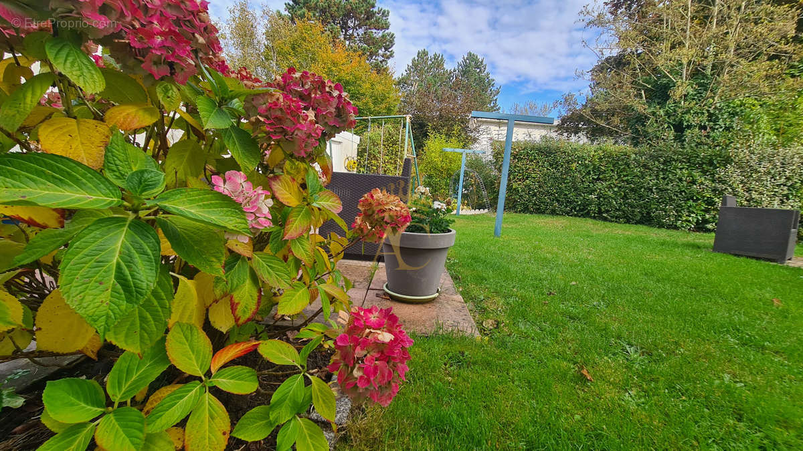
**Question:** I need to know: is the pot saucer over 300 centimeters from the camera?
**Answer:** No

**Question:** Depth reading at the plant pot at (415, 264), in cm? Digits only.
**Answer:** 169.9

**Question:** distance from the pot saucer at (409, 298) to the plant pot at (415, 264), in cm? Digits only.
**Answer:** 15.7

